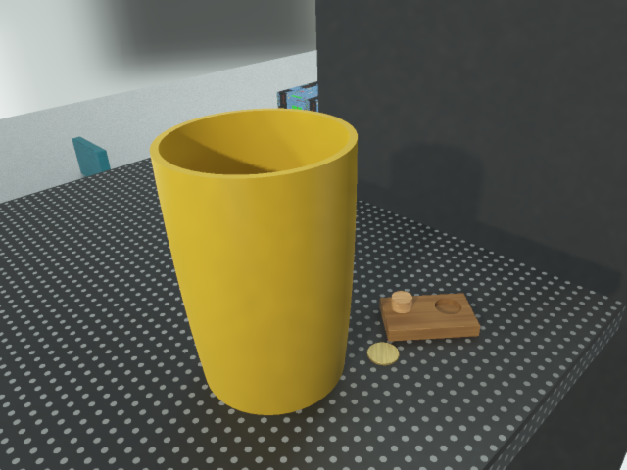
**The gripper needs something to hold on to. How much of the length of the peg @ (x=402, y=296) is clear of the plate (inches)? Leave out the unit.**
0.4

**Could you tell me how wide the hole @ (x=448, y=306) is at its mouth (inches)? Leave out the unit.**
0.8

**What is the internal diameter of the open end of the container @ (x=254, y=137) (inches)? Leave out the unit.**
4.4

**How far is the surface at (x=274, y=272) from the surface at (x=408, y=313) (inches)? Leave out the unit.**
6.8

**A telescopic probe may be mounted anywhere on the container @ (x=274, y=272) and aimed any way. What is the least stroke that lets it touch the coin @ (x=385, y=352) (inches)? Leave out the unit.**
0.7

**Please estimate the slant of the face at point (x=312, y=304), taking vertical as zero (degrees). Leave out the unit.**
3

